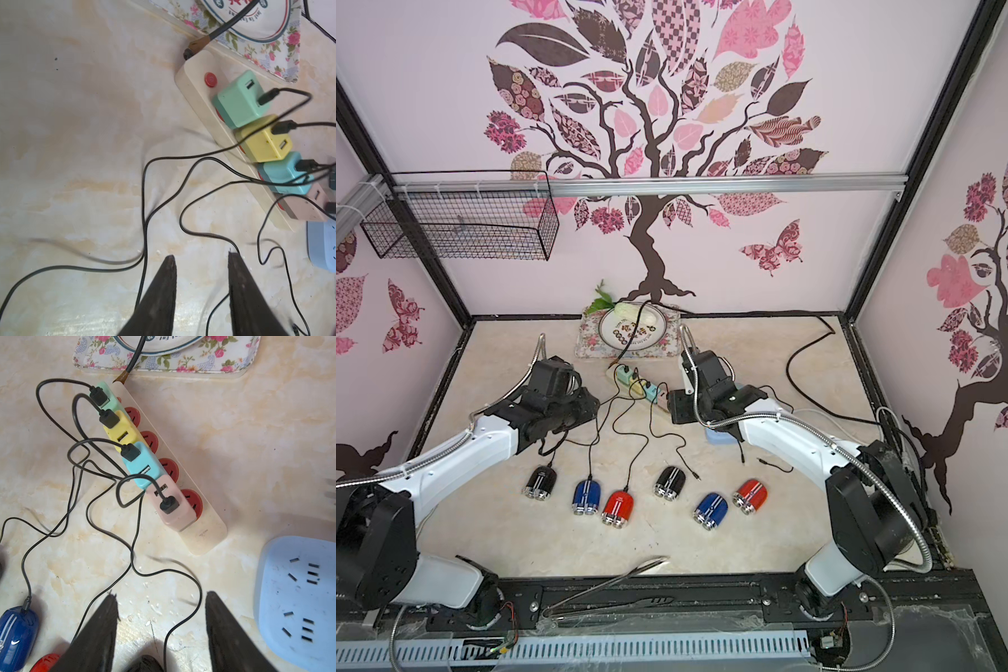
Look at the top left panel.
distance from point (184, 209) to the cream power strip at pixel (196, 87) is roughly 129 mm
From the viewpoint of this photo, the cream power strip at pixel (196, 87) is 203 mm away.
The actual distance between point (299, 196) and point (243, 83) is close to 124 mm.
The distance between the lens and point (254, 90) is 162 mm.
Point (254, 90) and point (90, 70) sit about 160 mm from each other.
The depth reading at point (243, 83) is 159 mm.
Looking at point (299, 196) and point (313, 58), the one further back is point (313, 58).
